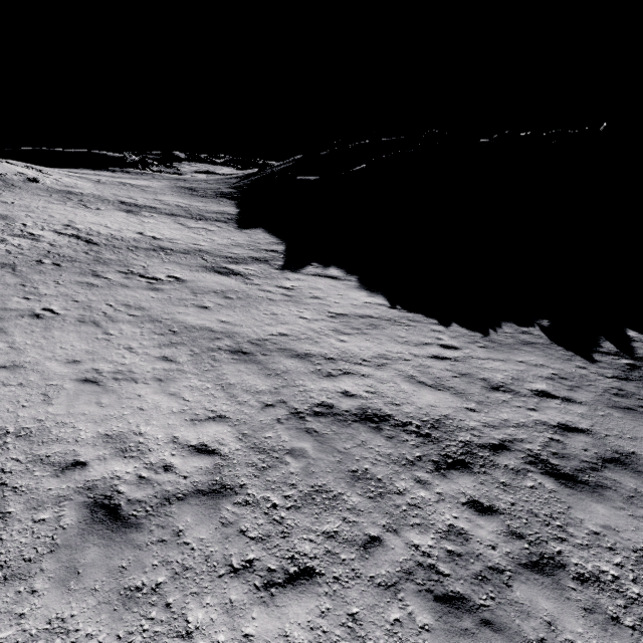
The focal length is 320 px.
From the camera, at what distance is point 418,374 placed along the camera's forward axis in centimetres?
1058

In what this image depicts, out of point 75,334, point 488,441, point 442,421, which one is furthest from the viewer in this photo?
point 75,334

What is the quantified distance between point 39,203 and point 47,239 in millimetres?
13021

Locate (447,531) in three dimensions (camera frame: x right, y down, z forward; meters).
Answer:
(2.29, 3.83, 5.85)

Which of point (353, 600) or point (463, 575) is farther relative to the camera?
point (463, 575)

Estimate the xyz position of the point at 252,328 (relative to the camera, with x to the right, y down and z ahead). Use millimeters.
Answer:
(-2698, 256, 12602)

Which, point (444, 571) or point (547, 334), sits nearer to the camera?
point (444, 571)

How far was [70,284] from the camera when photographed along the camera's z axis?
1414 centimetres

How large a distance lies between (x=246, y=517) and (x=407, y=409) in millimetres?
4963

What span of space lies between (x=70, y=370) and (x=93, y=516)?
5.02m

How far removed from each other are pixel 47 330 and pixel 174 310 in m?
4.07

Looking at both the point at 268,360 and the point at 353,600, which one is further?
the point at 268,360

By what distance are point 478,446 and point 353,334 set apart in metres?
6.30

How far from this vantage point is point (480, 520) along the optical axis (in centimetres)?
607

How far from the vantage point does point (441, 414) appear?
8797mm

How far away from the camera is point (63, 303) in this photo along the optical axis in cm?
1243

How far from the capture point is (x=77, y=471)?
6.21m

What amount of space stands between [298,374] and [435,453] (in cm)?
448

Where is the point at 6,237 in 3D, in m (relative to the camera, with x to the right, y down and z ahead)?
(-18.17, -4.84, 18.55)

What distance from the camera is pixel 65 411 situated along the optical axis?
7555 millimetres

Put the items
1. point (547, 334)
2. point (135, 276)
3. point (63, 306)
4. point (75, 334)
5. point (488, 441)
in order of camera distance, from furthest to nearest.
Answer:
point (135, 276), point (547, 334), point (63, 306), point (75, 334), point (488, 441)

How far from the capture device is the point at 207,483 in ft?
20.9

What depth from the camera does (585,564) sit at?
5457mm
